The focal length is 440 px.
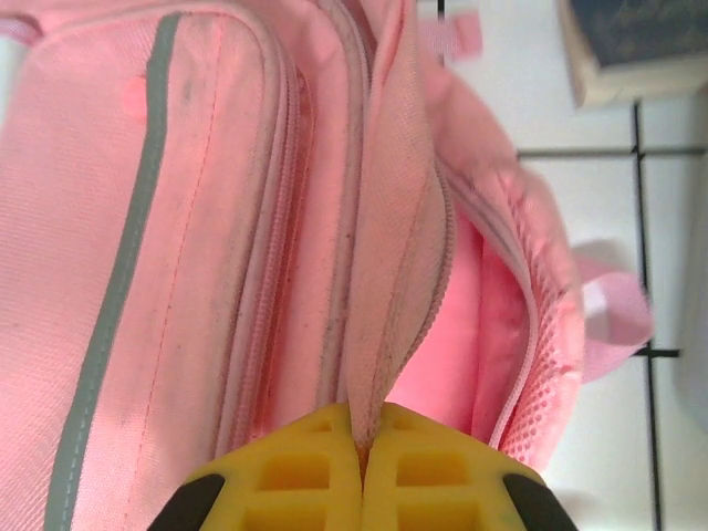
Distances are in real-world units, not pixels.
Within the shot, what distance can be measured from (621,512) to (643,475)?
0.066 ft

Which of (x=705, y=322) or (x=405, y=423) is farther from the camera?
(x=705, y=322)

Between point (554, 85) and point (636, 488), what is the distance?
20.3 centimetres

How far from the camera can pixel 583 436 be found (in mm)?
206

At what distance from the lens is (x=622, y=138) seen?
0.733 feet

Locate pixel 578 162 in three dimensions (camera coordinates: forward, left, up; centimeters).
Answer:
(22.5, -11.7, 5.5)

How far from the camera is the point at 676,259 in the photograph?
8.31 inches

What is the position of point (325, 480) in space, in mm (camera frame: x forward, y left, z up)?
(72, 4, -35)

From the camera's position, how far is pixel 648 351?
20.8 centimetres

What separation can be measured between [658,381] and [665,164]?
10.7 cm

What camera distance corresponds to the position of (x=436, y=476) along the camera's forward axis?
0.235 ft

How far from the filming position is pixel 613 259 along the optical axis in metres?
0.216

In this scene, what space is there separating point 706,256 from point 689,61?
96mm

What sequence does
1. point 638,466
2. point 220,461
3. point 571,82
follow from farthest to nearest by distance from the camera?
1. point 571,82
2. point 638,466
3. point 220,461

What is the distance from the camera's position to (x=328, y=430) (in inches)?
3.09

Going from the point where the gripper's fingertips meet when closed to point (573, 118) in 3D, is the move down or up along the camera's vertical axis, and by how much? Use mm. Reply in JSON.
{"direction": "up", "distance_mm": 113}

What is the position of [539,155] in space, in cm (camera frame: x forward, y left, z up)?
(22.9, -9.8, 5.9)

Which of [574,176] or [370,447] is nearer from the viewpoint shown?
[370,447]

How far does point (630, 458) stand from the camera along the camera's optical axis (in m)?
0.202

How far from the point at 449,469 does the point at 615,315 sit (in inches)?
6.98

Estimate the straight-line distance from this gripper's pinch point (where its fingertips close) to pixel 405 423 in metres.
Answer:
0.017

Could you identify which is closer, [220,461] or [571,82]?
[220,461]

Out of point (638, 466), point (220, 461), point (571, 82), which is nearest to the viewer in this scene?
point (220, 461)

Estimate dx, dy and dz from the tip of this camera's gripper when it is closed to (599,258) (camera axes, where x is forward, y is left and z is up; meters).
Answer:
(0.123, -0.122, 0.039)

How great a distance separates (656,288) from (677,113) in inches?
3.59

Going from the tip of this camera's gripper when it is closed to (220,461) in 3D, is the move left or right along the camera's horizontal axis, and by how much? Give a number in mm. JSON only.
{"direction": "left", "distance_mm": 22}

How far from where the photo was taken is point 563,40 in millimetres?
236
